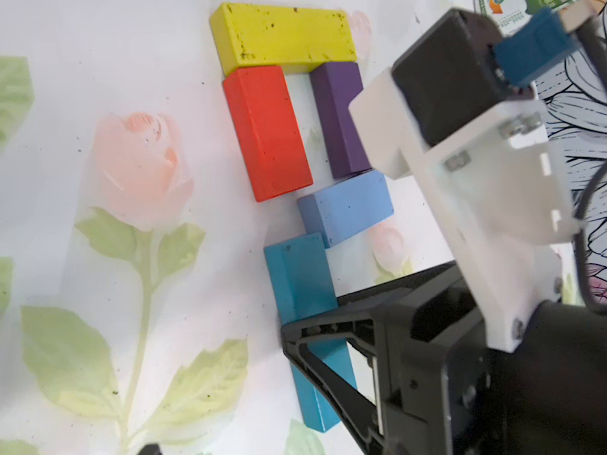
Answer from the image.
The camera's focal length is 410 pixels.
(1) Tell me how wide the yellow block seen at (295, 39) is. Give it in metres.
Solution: Roughly 0.032 m.
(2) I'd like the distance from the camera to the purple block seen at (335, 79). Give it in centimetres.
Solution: Maybe 23.3 cm.
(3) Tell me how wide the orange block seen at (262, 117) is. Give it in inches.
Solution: I'd say 1.2 in.
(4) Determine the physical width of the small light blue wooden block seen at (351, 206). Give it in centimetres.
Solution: Somewhere near 2.9 cm.
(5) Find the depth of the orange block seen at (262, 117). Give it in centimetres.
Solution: The camera is 19.9 cm from the orange block seen at (262, 117).
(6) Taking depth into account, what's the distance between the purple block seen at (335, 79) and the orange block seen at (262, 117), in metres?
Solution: Approximately 0.061 m.
